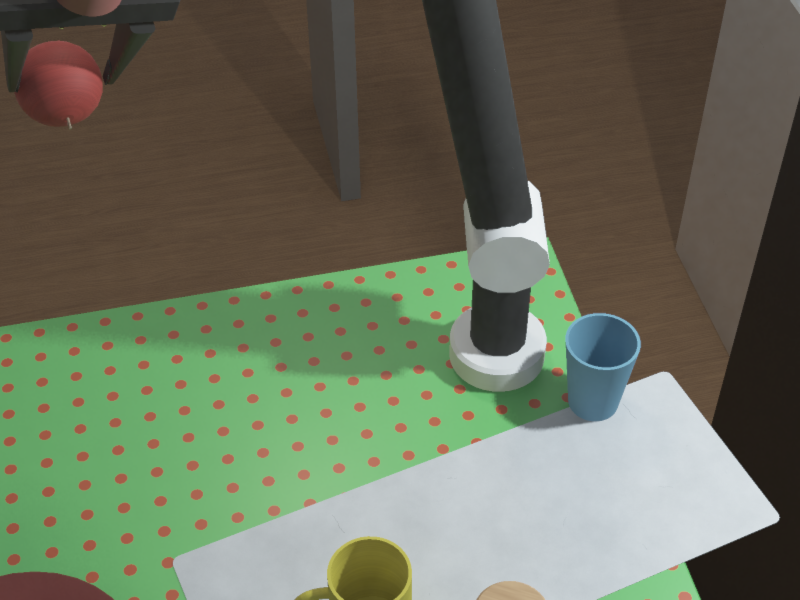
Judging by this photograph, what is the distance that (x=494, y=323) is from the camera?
136.8 centimetres

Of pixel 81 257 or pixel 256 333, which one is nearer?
pixel 256 333

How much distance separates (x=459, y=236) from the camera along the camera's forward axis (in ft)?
9.060

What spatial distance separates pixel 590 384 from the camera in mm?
1337

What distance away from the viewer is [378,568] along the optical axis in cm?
121.3

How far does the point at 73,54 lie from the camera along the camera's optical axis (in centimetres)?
115.1

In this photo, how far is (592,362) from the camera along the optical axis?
4.598ft

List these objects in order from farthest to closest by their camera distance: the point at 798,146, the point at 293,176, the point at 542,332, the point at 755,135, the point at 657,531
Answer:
the point at 293,176 > the point at 755,135 > the point at 798,146 > the point at 542,332 > the point at 657,531

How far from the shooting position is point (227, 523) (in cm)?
131.0

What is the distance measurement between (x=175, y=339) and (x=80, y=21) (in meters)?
0.480

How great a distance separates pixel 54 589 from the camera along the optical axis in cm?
124.5

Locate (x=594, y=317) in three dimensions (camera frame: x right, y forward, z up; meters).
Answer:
(0.195, 1.361, -0.018)

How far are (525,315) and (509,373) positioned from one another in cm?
6.4

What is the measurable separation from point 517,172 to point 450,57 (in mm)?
150

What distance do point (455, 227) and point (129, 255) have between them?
662 millimetres

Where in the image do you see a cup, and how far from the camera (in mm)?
(599, 349), 1389 mm

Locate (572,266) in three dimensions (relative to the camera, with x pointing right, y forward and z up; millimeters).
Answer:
(343, 2703, 67)

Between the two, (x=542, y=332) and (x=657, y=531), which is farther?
(x=542, y=332)
